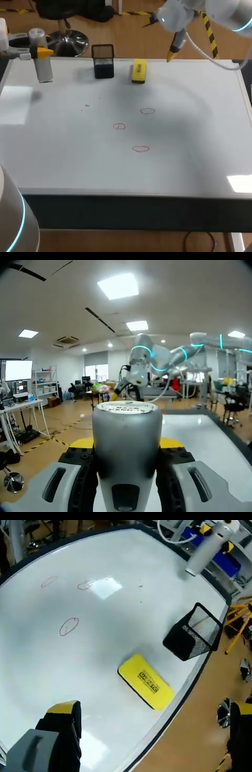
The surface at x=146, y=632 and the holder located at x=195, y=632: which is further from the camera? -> The surface at x=146, y=632.
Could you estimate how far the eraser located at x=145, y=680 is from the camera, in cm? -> 22.6 cm.
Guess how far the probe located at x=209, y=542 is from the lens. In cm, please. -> 20.4 cm.
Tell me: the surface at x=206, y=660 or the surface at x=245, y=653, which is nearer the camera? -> The surface at x=206, y=660.
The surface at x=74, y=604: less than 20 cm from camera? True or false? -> False.
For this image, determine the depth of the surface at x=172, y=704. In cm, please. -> 24.6 cm.
